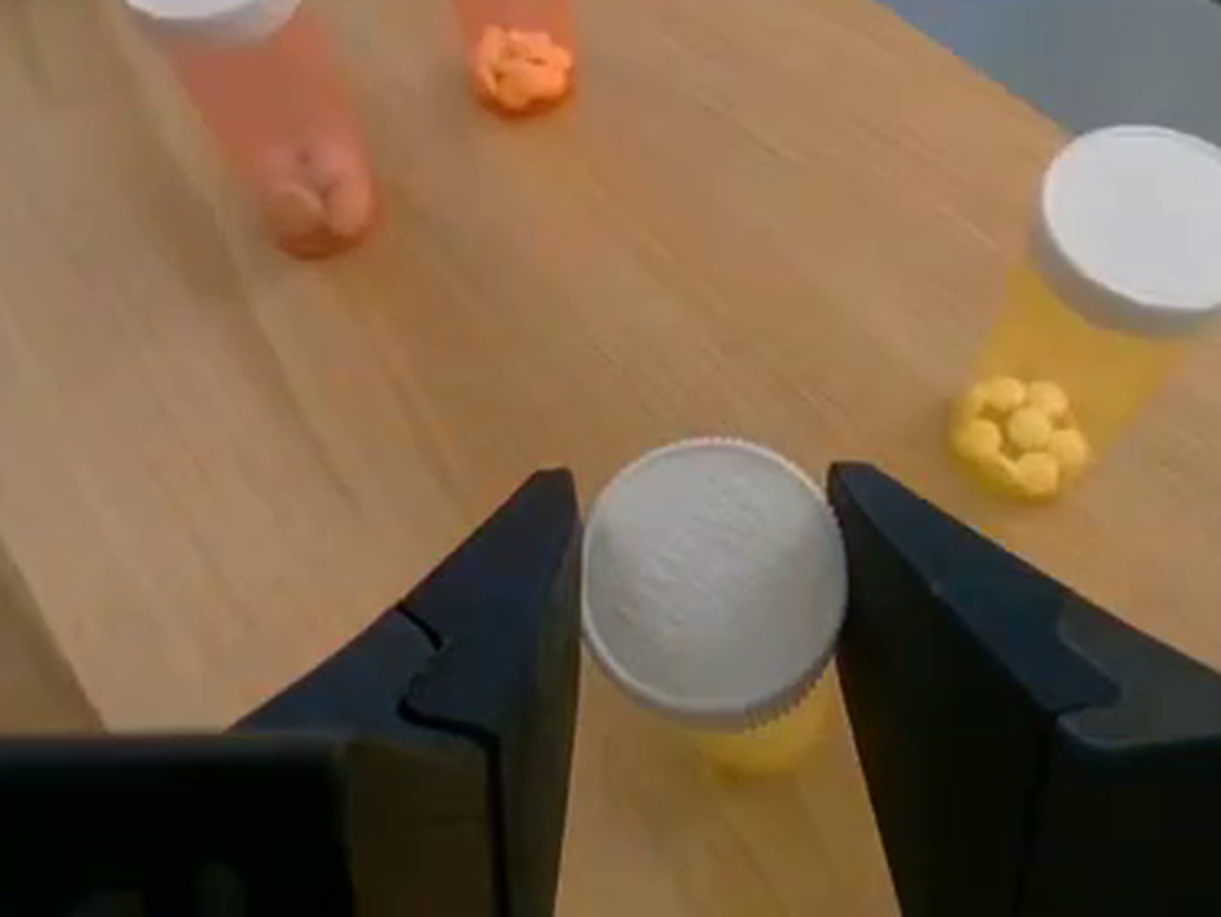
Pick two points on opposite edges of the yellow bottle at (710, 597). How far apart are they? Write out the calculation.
Physical size ≈ 2.8 cm
Edge pixels: (693, 739), (731, 438)
Size in the image = √((731 − 693)² + (739 − 438)²) = 303 px
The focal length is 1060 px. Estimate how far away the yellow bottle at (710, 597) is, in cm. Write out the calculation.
Distance from the camera = focal length × physical size / size in the image = 1060 × 2.8 / 303 = 9.8 cm
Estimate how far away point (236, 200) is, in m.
0.210
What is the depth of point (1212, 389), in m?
0.177
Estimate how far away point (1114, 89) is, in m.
1.557
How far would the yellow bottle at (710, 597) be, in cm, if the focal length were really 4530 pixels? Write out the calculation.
Distance from the camera = focal length × physical size / size in the image = 4530 × 2.8 / 303 = 41.9 cm
